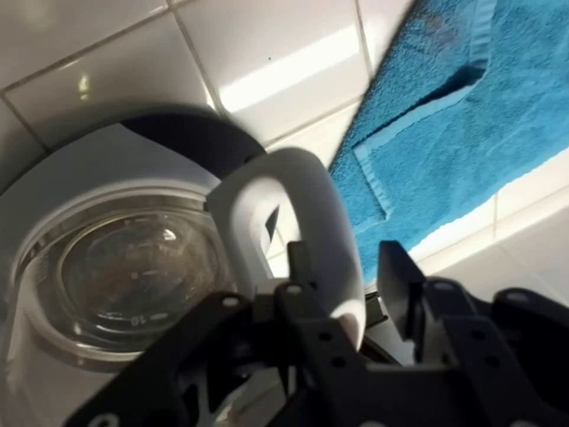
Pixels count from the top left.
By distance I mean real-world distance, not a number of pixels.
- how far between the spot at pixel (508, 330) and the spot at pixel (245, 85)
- The spot at pixel (245, 85) lies at a distance from the spot at pixel (508, 330) of about 227 millimetres.
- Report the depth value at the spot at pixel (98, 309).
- The spot at pixel (98, 309) has a depth from the camera of 287 millimetres.
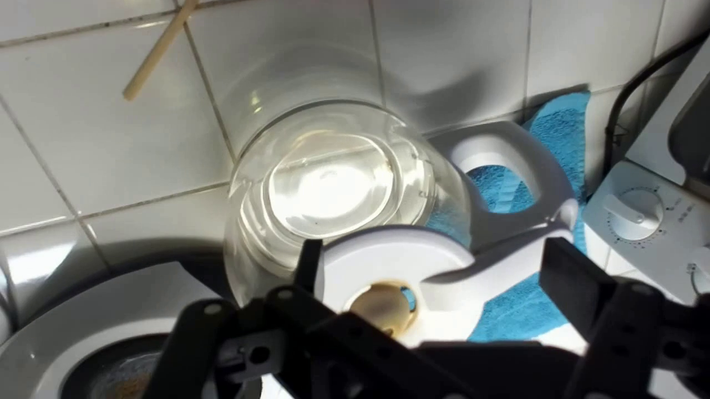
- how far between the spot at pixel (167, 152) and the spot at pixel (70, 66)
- The spot at pixel (70, 66) lies at a distance from the spot at pixel (167, 152) of about 69 millimetres.
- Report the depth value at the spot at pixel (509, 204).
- The spot at pixel (509, 204) has a depth from the camera of 338 millimetres.
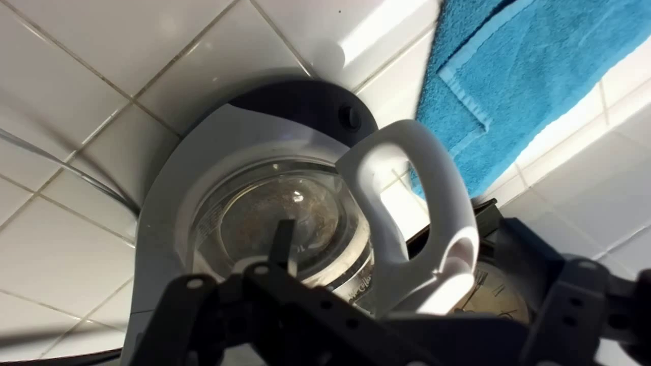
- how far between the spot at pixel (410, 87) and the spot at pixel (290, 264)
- The spot at pixel (290, 264) lies at a distance from the spot at pixel (410, 87) of about 238 millimetres.
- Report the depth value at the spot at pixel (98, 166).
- The spot at pixel (98, 166) has a depth from the camera of 290 millimetres.
